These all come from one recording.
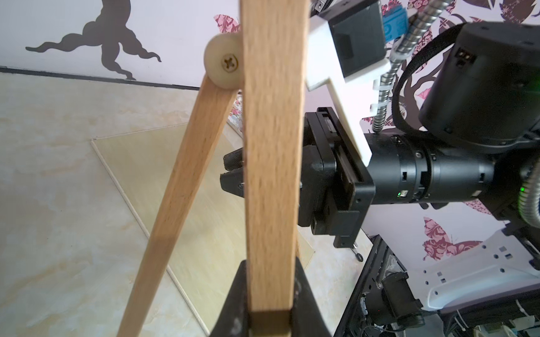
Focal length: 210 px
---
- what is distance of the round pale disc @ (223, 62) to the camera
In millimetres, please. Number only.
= 78
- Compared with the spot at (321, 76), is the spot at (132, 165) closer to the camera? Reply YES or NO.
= NO
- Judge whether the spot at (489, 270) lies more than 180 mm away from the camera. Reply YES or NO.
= YES
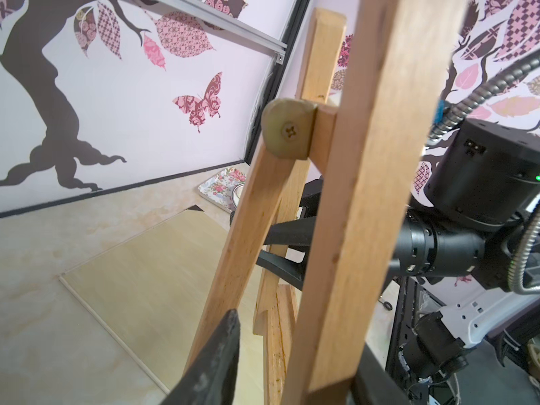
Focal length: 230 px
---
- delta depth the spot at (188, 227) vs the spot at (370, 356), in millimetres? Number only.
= 509
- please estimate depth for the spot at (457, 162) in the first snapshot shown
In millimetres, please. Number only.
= 160
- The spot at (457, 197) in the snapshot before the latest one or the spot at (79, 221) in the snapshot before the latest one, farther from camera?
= spot at (79, 221) in the snapshot before the latest one
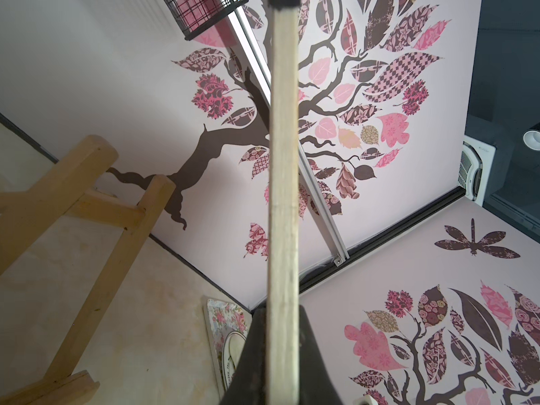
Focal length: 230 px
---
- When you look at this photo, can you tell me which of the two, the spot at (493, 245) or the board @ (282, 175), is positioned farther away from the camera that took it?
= spot at (493, 245)
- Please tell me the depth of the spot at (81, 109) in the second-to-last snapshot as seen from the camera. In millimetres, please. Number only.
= 479
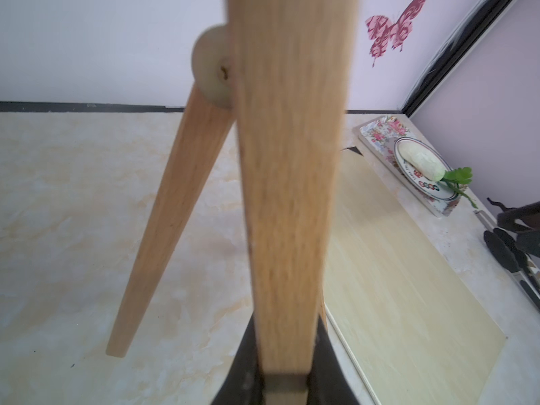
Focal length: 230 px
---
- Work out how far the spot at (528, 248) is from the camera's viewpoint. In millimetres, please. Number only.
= 199
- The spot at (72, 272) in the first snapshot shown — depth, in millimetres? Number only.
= 273
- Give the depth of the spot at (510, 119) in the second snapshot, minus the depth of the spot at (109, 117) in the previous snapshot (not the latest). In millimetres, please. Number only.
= 70
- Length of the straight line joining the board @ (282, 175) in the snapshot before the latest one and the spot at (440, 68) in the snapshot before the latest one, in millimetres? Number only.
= 756
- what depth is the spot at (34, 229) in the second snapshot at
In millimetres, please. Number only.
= 442
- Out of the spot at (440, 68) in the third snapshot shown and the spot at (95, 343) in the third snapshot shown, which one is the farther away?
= spot at (440, 68) in the third snapshot shown
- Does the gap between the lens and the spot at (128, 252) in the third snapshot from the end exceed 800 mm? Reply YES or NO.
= NO
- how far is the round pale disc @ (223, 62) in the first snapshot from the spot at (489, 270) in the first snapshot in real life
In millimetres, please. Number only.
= 512
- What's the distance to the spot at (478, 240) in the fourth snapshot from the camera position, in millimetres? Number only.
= 522
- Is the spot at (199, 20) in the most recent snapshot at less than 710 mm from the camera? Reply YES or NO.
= YES
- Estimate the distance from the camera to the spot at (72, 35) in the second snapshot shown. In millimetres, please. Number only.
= 410
